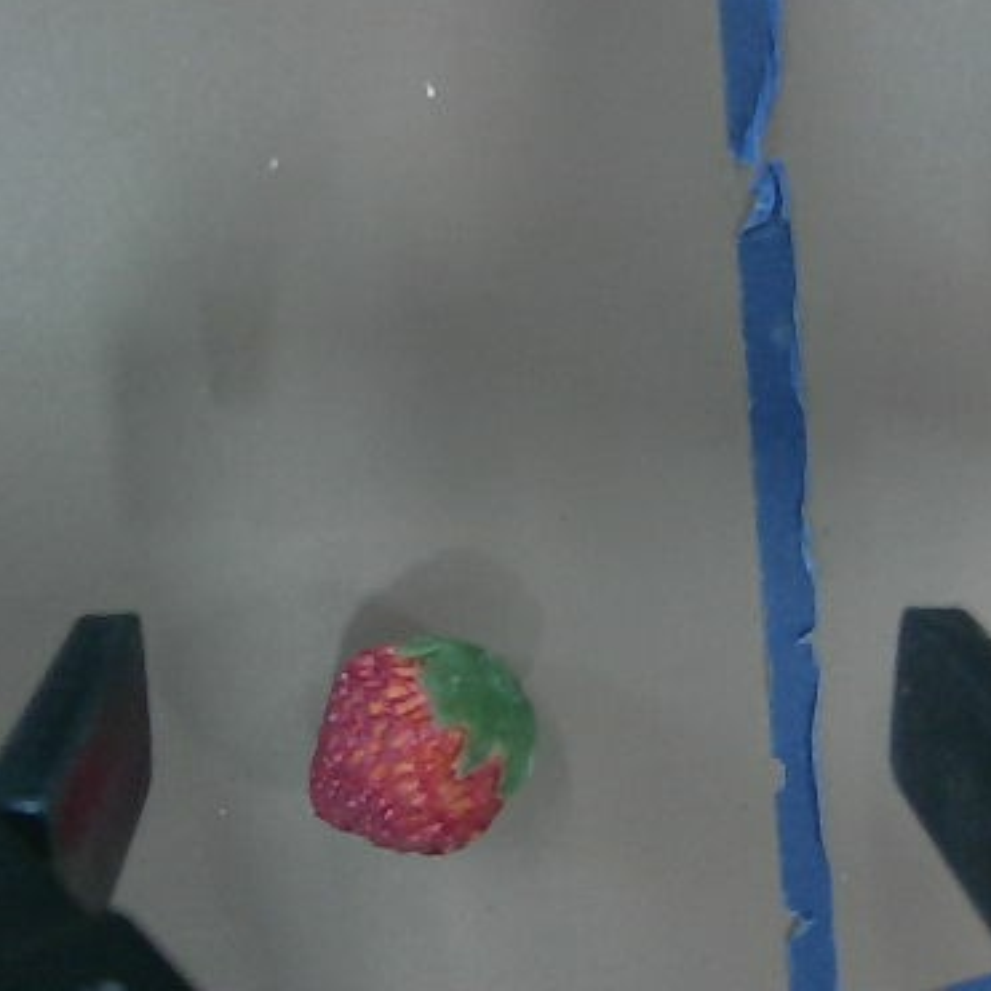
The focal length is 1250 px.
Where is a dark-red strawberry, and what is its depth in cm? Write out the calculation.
Location: (426, 738)
Opposite edges: (397, 851), (455, 642)
Size in pixels = √((455 - 397)² + (851 - 642)²) = 217 px
Actual size ≈ 3.2 cm
Depth = focal length · actual size / size in pixels = 1250 · 3.2 / 217 = 18.4 cm
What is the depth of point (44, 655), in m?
0.20
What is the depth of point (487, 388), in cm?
19.7
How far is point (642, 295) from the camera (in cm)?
19.7
